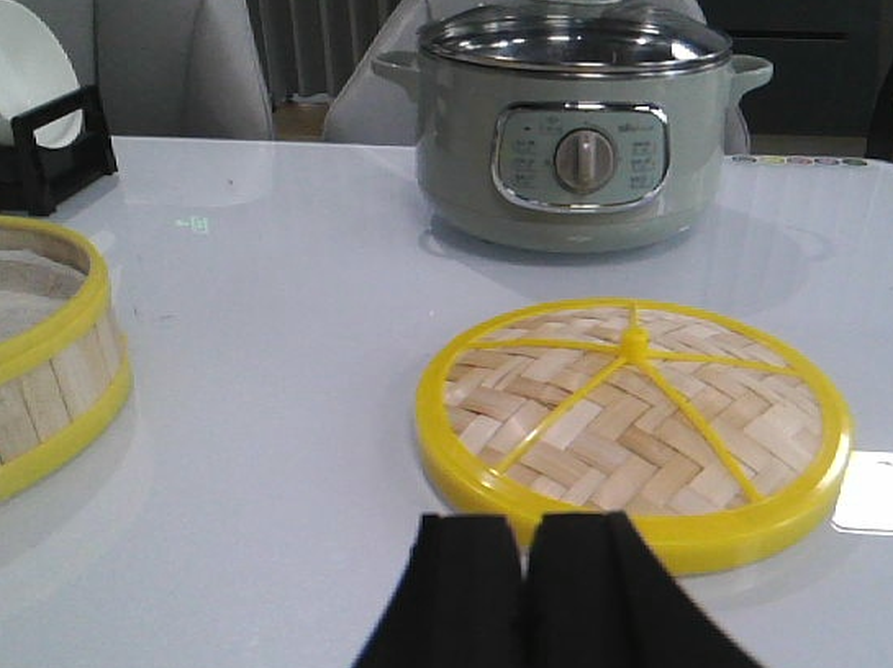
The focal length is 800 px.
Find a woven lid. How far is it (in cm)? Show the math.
Position in the image: (669, 415)
Edges: (420, 388), (841, 471)
Apparent size = sqrt((841 - 420)^2 + (471 - 388)^2) = 429 px
Actual size: about 20.6 cm
Distance = focal length * actual size / apparent size = 800 * 20.6 / 429 = 38.4 cm
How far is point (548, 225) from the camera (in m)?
0.57
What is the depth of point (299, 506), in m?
0.37
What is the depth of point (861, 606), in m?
0.33
